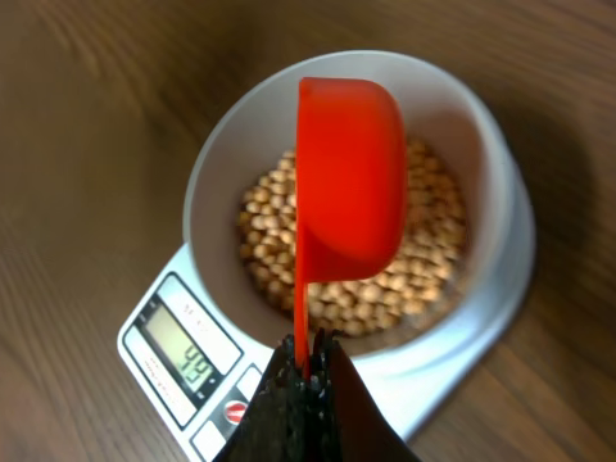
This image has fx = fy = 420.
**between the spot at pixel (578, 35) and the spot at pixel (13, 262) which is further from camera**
The spot at pixel (13, 262)

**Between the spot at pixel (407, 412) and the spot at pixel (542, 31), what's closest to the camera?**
The spot at pixel (407, 412)

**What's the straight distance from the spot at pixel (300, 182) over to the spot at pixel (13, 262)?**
12.4 inches

